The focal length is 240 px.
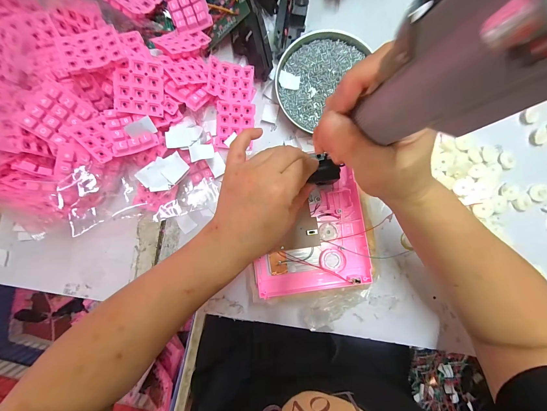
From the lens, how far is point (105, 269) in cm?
32.3

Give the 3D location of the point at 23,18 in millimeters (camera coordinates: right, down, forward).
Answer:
(-275, -206, 269)

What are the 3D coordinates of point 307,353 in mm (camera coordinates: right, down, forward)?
(54, 234, 388)

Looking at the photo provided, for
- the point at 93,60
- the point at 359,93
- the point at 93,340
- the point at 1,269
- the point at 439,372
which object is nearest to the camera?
the point at 359,93

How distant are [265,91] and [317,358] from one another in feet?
1.342

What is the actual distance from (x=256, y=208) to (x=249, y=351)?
25.8 centimetres

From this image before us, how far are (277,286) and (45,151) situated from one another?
31.1 centimetres

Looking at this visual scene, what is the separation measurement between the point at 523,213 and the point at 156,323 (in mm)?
467

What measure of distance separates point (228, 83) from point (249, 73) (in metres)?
0.031

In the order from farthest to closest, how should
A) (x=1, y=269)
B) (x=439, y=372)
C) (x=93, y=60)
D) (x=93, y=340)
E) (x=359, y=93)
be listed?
(x=439, y=372) → (x=1, y=269) → (x=93, y=60) → (x=93, y=340) → (x=359, y=93)

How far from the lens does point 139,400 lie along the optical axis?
82.5cm

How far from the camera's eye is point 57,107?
0.259 meters

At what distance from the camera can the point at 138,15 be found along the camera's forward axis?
0.967 ft

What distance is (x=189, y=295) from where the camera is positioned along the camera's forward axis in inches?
8.48

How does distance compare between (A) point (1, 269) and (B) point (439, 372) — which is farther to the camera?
(B) point (439, 372)

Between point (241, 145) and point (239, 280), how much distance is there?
18.5 centimetres

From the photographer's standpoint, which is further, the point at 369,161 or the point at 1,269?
the point at 1,269

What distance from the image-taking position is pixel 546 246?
33.3 cm

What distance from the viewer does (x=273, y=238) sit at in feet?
0.752

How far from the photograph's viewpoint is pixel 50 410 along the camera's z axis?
0.188m

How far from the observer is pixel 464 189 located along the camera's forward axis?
0.321 meters

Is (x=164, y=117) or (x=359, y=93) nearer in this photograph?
(x=359, y=93)

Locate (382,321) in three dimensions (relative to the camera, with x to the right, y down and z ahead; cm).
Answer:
(14.8, 15.7, 33.3)
